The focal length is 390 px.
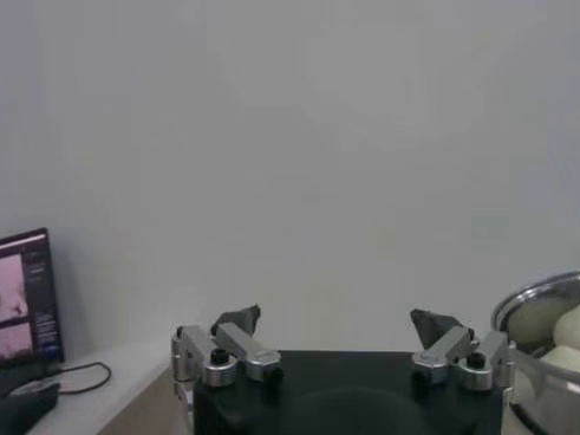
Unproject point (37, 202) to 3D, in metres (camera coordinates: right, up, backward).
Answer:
(-0.491, 0.029, -0.795)

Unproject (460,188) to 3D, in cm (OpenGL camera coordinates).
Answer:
(28.4, 4.8, -62.6)

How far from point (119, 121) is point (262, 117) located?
27.6cm

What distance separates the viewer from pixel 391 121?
25.38 inches

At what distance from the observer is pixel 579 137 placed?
58.0cm

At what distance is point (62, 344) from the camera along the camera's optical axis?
74.6 centimetres

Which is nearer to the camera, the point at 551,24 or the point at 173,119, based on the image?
the point at 551,24

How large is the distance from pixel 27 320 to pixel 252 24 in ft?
2.228

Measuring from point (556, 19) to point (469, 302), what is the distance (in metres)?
0.475

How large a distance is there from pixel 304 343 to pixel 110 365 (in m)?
0.320

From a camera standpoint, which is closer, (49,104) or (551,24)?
(551,24)

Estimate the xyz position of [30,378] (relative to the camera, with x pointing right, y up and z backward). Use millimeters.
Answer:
(-447, -278, -703)

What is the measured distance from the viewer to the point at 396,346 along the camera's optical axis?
2.181ft

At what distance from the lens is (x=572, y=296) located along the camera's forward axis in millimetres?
421

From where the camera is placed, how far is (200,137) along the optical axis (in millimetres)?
720

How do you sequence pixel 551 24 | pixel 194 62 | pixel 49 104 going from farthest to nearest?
1. pixel 49 104
2. pixel 194 62
3. pixel 551 24

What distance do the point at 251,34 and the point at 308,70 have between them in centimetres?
12.3

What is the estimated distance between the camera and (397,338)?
2.177 feet

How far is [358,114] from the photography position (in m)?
0.656

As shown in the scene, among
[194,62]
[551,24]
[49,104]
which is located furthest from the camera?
[49,104]

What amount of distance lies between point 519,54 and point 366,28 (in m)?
0.251

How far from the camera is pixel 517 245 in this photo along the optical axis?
0.611 m

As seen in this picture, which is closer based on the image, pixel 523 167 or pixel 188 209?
pixel 523 167
